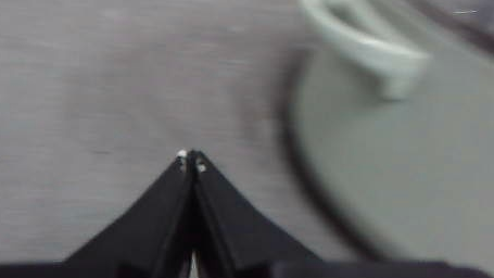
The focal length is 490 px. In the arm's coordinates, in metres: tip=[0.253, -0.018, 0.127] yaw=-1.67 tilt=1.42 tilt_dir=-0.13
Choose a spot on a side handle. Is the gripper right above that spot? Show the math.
Side handle: pixel (363, 37)
Where the gripper would land: below the picture
Gap right in the picture ~ 0.074 m
Gap up in the picture ~ 0.090 m
Picture right, in the arm's axes = (cos(yaw), sin(yaw)) = (cos(-1.67), sin(-1.67)) = (-0.099, -0.995)
Picture up, in the arm's axes = (-sin(yaw), cos(yaw)) = (0.995, -0.099)
Move = gap right * picture right + gap up * picture up = 0.074 * (-0.099, -0.995) + 0.090 * (0.995, -0.099) = (0.082, -0.083) m
Target = tip + move = (0.253, -0.018) + (0.082, -0.083) = (0.335, -0.101) m
Distance to move = sqrt(0.082**2 + (-0.083)**2) = 0.117 m
Lined up (within 0.02 m)? 0.117 >= 0.02, so no
